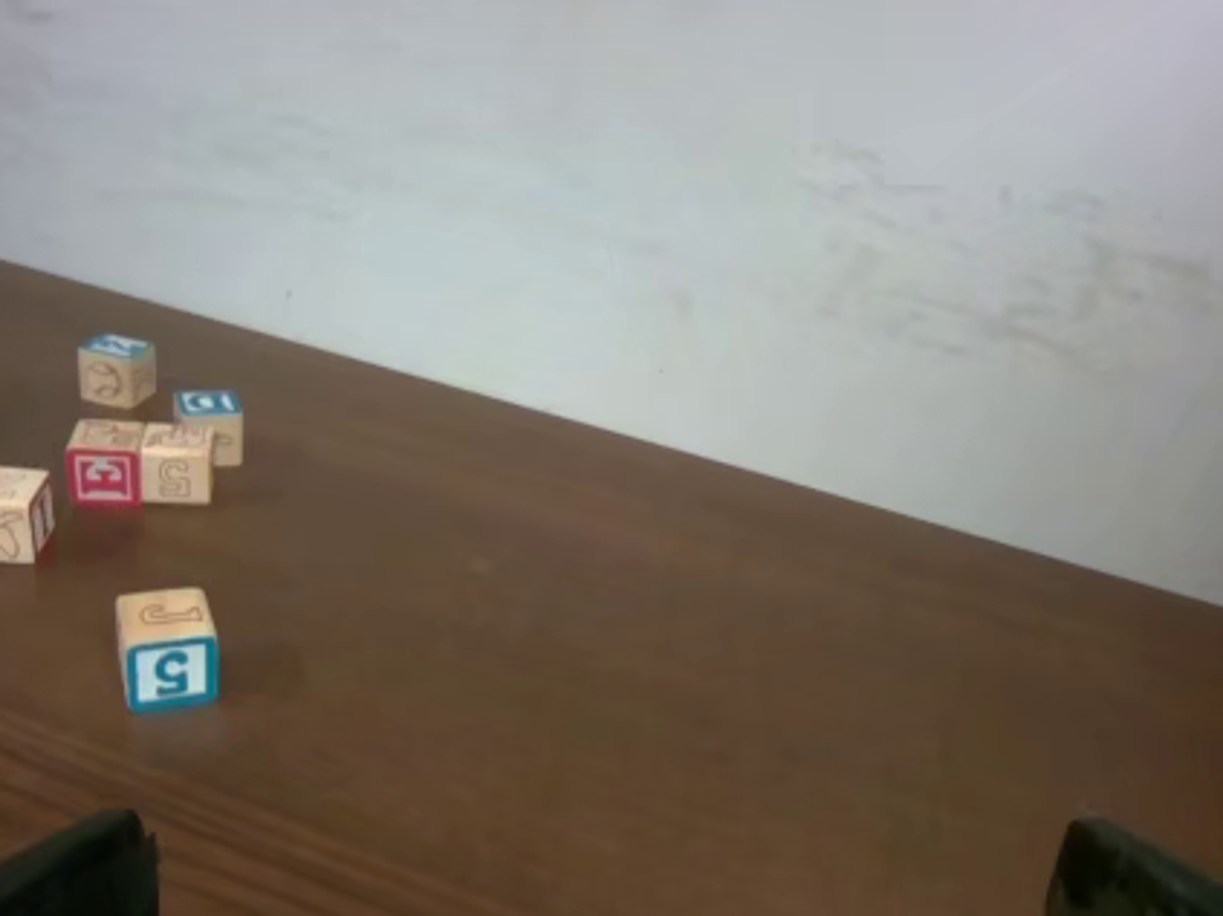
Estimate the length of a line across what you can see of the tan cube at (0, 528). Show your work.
True span ≈ 3.8 cm
Endpoints: (0, 469), (0, 562)
Apparent span = 562 - 469 = 93 px
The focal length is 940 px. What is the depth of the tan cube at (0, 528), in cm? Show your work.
Depth = focal length × true span / apparent span = 940 × 3.8 / 93 = 38.4 cm
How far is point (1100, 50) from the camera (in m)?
0.487
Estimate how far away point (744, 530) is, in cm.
55.2
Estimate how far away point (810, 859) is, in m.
0.334
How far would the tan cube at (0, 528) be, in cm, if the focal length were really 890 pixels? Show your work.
Depth = focal length × true span / apparent span = 890 × 3.8 / 93 = 36.4 cm
